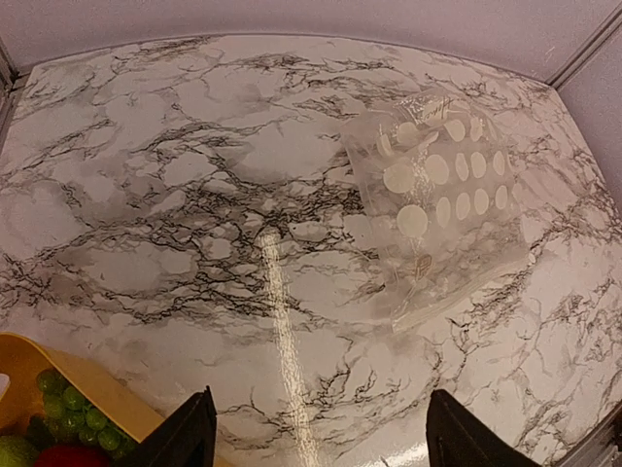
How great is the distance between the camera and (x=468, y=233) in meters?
0.38

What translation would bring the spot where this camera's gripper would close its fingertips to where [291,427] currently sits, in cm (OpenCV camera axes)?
(-2.4, 11.5, 16.8)

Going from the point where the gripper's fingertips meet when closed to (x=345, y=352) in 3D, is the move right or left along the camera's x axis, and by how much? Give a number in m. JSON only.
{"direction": "right", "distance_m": 0.026}

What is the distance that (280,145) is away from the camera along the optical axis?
1.192 feet

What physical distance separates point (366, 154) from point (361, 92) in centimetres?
11.0

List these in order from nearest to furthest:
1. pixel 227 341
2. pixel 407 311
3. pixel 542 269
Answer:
pixel 227 341 < pixel 407 311 < pixel 542 269

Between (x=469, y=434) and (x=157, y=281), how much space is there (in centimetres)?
28.6

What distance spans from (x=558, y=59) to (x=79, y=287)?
3.330ft

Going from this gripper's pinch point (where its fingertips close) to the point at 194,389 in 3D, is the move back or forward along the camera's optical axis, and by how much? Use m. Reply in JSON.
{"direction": "forward", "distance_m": 0.162}

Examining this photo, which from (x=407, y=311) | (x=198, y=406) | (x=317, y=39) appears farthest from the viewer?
(x=317, y=39)

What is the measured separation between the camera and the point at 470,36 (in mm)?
517

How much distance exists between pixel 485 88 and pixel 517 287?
385mm

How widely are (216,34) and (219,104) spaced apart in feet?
0.55

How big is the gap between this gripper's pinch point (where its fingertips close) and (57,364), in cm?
15.8

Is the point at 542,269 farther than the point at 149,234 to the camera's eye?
Yes

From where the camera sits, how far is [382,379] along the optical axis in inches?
11.61

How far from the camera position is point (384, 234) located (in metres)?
0.35

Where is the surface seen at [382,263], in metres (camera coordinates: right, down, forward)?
(0.068, 0.024, 0.339)

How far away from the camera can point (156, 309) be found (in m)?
0.27

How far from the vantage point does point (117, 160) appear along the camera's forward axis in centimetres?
31.2

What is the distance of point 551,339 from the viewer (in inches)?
14.08

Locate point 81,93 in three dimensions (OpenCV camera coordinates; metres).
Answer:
(-0.315, -0.195, 0.330)

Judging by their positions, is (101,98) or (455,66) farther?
(455,66)

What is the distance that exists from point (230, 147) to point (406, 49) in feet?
1.25

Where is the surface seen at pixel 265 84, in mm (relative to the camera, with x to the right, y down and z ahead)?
(-67, -204, 395)

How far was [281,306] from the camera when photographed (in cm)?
30.0

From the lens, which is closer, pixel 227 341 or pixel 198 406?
pixel 198 406
